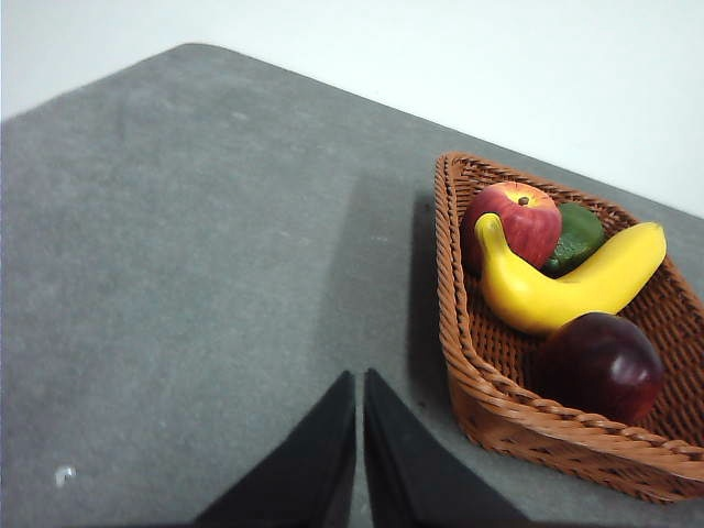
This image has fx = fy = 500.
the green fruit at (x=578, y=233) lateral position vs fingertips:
right: 6.6 in
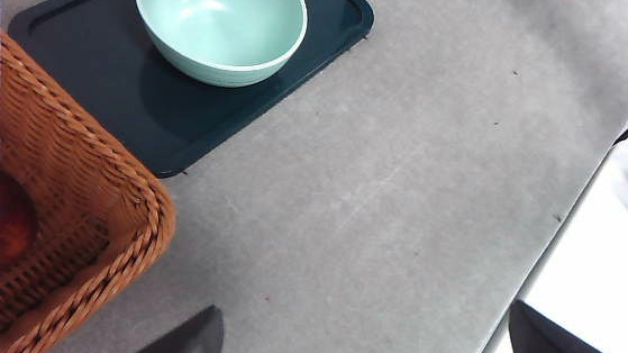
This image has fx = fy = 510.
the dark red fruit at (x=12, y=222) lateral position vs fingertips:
left: 7.5 in
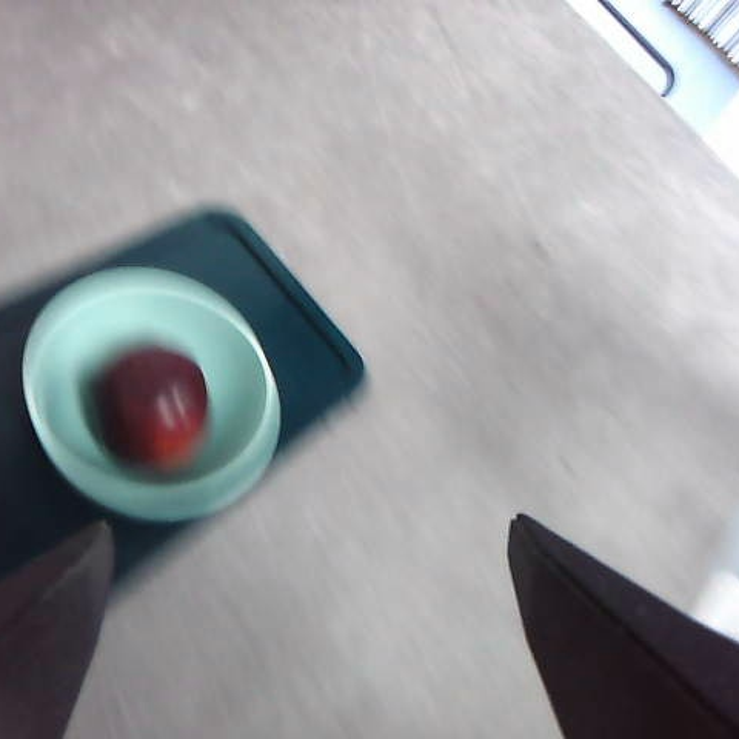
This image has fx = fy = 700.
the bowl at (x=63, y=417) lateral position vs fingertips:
left: 5.1 in
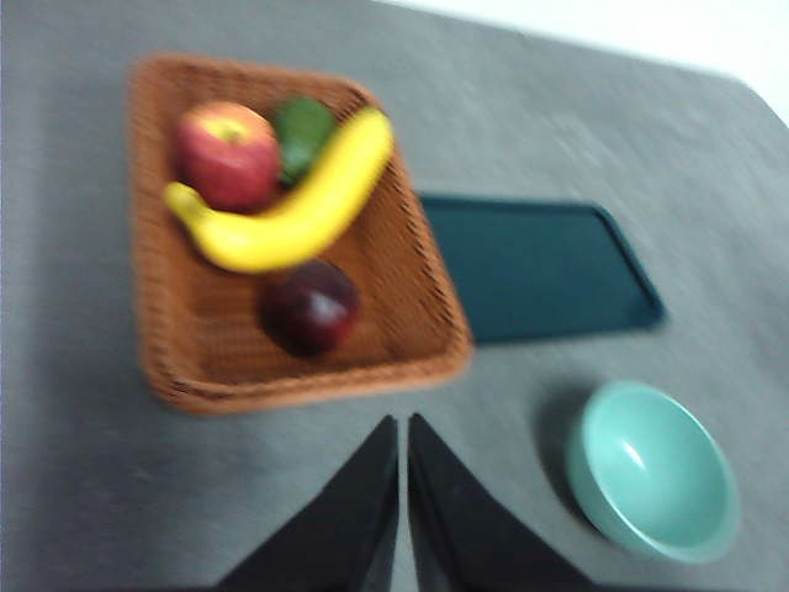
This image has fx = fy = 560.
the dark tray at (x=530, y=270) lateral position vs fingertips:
right: 4.6 in
